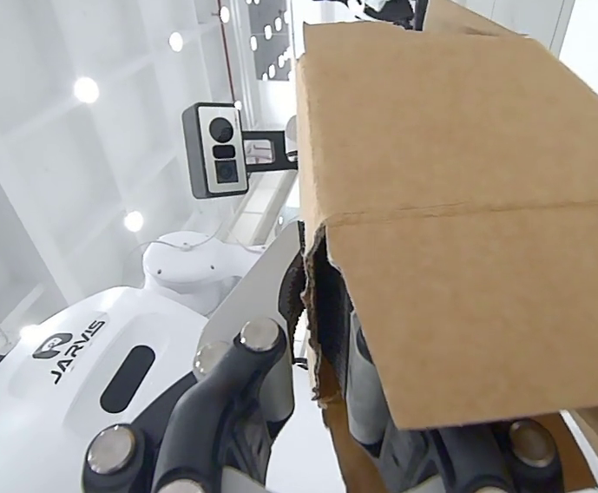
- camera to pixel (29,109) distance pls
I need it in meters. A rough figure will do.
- Pixel (29,109) sits about 3.86 meters away.
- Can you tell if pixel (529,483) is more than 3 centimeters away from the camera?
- Yep.
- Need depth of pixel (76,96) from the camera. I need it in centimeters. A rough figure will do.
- Estimated at 434 centimeters.
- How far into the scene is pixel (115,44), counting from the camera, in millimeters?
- Close to 4866 millimeters.
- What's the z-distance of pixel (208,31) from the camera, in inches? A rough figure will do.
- The camera is 273 inches from pixel (208,31).
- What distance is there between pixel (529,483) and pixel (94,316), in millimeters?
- My estimate is 449 millimeters.
